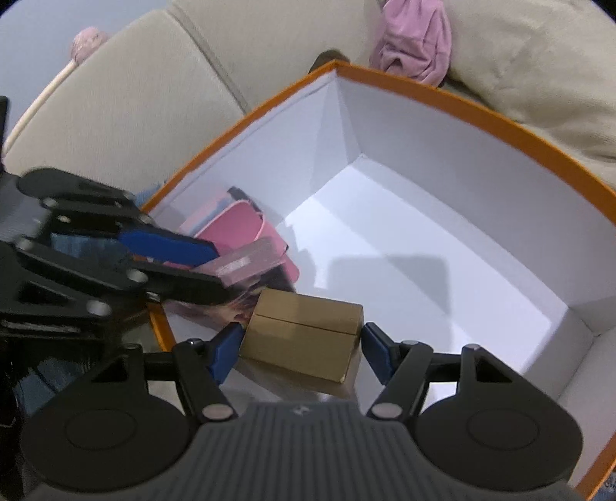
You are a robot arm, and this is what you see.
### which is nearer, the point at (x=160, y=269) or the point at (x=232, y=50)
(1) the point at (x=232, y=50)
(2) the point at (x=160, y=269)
(2) the point at (x=160, y=269)

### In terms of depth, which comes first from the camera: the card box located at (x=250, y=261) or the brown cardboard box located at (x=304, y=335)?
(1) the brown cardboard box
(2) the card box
(1) the brown cardboard box

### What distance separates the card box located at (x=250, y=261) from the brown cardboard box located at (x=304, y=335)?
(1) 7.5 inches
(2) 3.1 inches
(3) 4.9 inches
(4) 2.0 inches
(4) 2.0 inches

